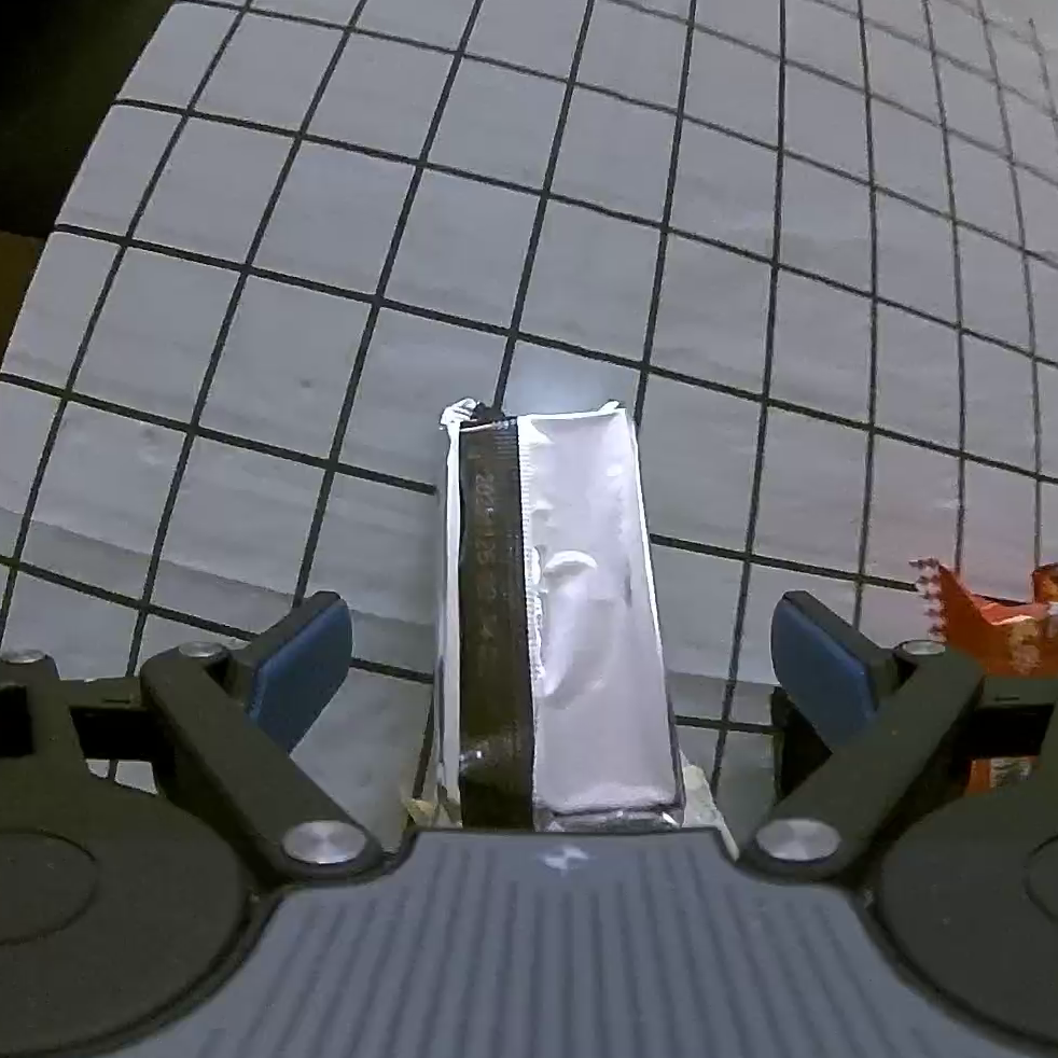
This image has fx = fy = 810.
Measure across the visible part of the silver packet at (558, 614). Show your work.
Physical size ≈ 4.5 cm
Endpoints: (439, 617), (656, 612)
Size in the image = sqrt((656 - 439)^2 + (617 - 612)^2) = 217 px
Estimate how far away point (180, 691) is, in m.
0.08
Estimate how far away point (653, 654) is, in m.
0.16
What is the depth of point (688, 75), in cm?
26.8
